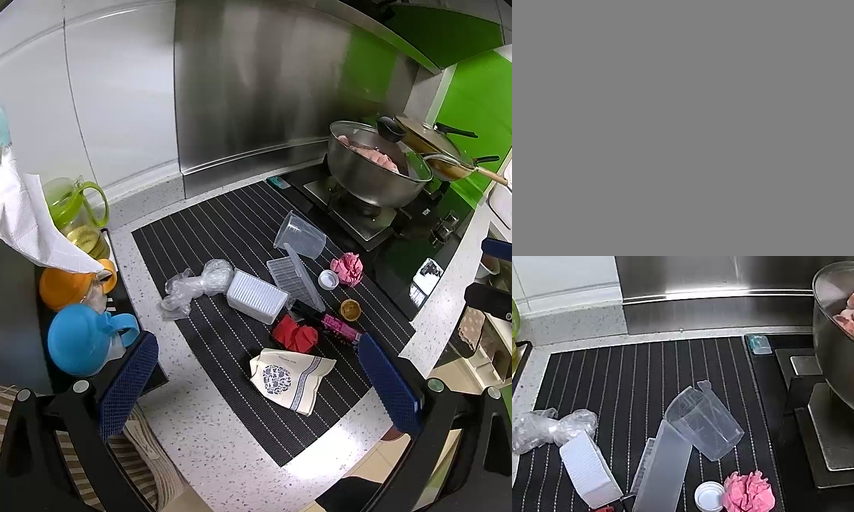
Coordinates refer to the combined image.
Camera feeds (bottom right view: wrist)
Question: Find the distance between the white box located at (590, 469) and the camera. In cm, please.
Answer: ~33.4 cm

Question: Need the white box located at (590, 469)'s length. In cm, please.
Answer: ~7.9 cm

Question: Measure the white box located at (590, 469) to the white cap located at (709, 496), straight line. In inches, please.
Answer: ~4.8 in

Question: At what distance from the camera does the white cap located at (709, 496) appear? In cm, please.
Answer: ~34.8 cm

